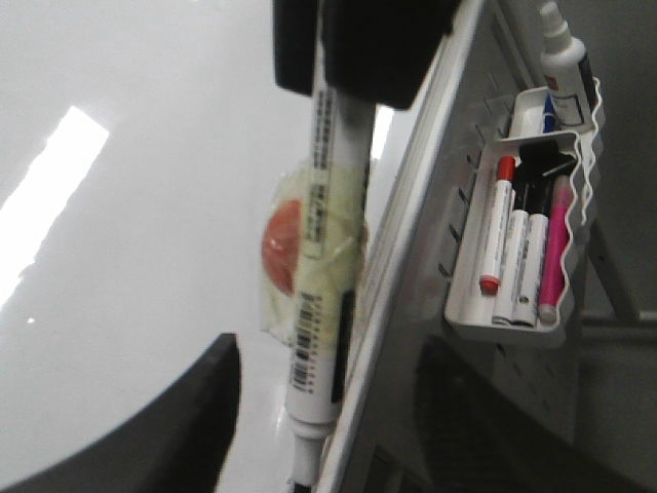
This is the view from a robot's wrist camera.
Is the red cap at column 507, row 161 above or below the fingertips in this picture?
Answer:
Above.
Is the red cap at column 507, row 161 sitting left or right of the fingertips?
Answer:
Right.
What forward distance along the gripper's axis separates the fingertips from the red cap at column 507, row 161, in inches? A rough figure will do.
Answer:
About 14 inches.
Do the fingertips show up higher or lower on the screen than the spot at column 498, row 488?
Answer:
Higher.
